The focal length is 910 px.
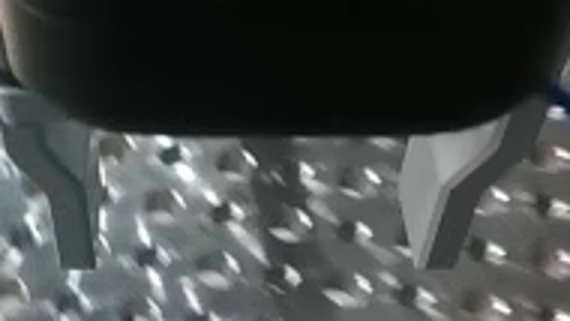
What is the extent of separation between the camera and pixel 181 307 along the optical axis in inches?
7.43

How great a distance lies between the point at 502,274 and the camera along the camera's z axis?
0.658 feet

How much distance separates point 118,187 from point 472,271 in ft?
0.26

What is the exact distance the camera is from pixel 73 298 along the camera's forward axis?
0.19m

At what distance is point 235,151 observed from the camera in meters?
0.21

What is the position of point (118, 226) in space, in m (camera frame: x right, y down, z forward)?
(-0.037, 0.015, 0.199)

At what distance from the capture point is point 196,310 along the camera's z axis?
18.9 cm

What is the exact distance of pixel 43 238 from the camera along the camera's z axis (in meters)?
0.19

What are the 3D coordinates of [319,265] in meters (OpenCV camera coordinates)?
(0.007, 0.023, 0.198)

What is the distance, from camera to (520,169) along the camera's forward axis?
0.22 m

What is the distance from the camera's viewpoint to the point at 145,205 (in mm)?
203

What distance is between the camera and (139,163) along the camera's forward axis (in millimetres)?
209

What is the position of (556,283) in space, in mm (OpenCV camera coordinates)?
(57, 26, 201)
